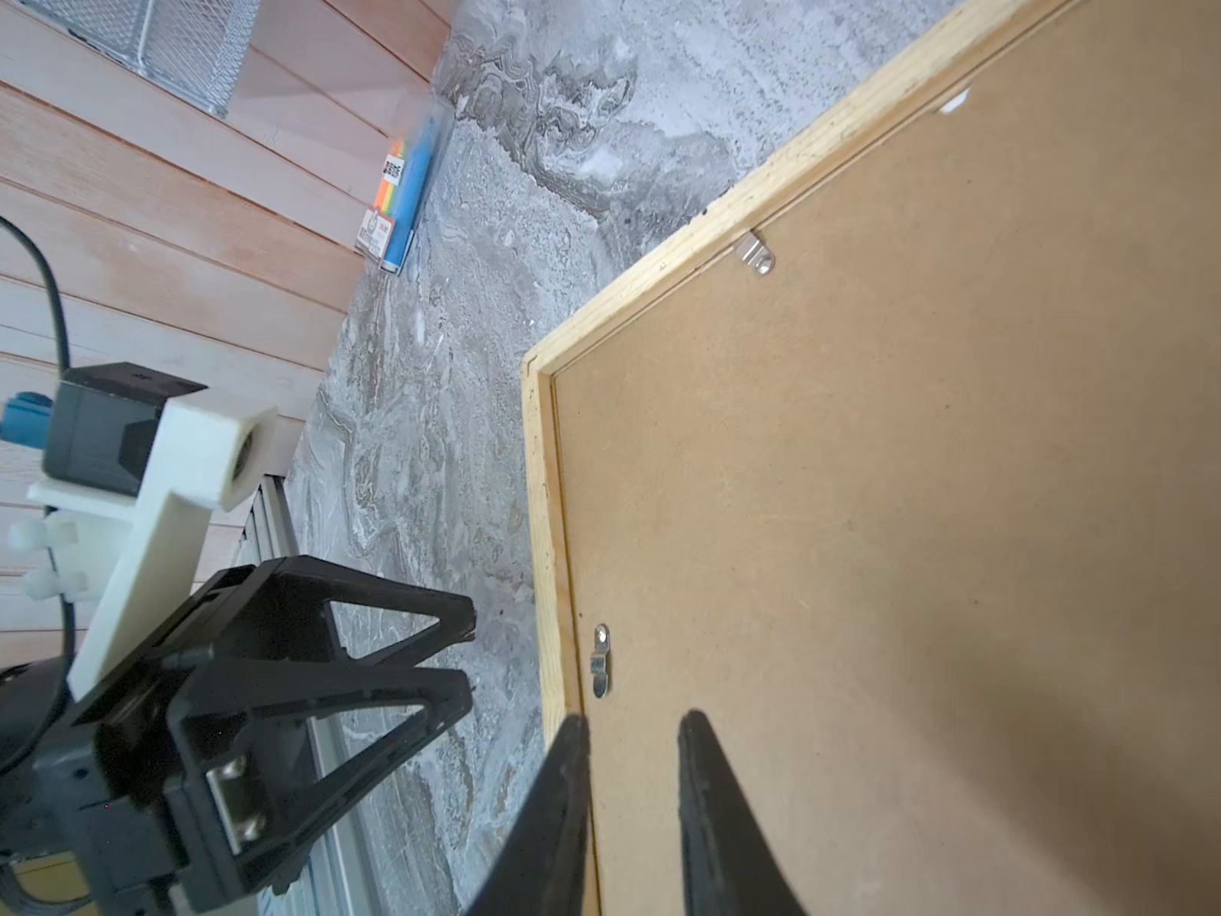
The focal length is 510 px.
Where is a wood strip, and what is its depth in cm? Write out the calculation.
Pixel: (135, 182)
Endpoints: (120, 223), (152, 155)
Size in pixels = √((152 − 120)² + (223 − 155)²) = 75 px
True size ≈ 6.4 cm
Distance from the camera = focal length × true size ÷ size in pixels = 510 × 6.4 ÷ 75 = 43.5 cm
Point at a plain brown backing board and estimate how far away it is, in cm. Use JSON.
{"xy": [980, 494], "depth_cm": 11.8}
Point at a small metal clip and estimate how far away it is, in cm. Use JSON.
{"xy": [603, 634], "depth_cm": 19.0}
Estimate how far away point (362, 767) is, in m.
0.16
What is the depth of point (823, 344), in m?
0.15
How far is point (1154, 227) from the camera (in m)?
0.11
